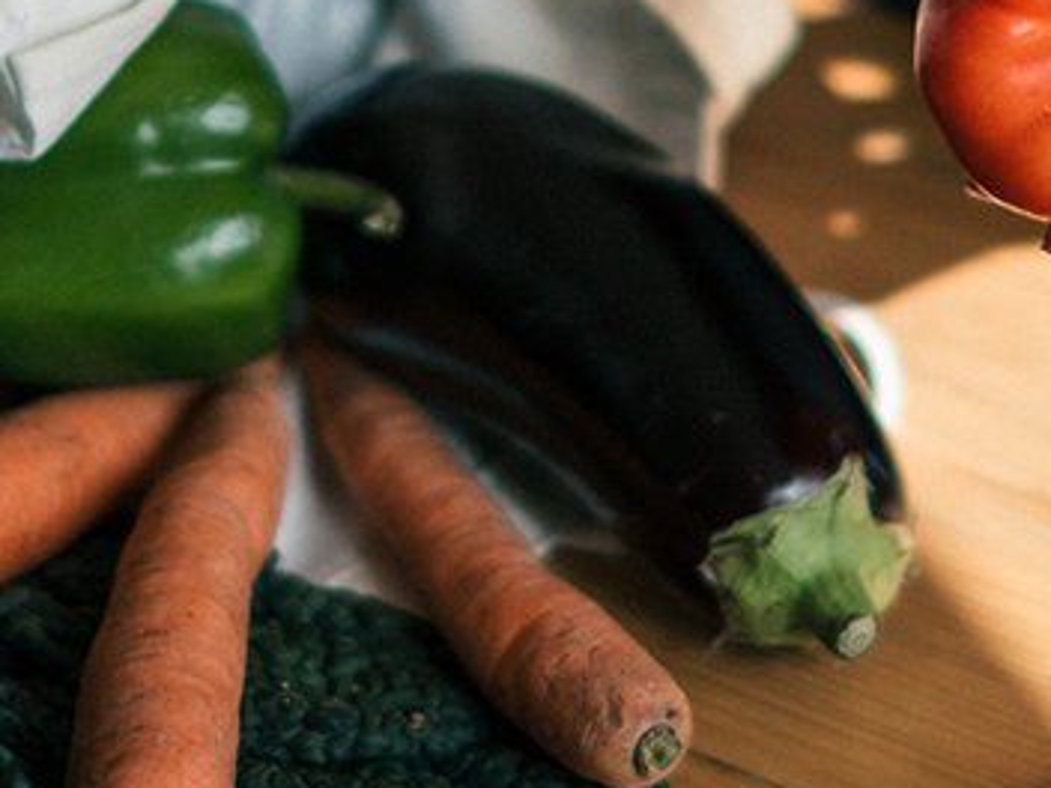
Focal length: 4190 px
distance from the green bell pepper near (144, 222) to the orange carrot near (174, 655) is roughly 14 centimeters
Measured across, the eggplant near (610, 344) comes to 8 centimeters.
